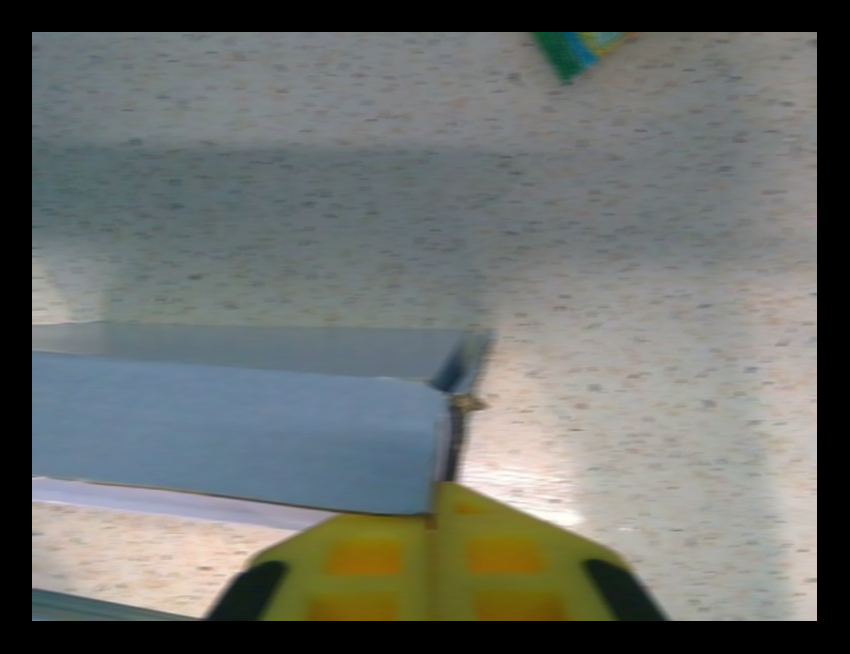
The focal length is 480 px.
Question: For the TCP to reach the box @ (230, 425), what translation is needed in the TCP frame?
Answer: left by 39 mm, up by 16 mm, forward by 6 mm

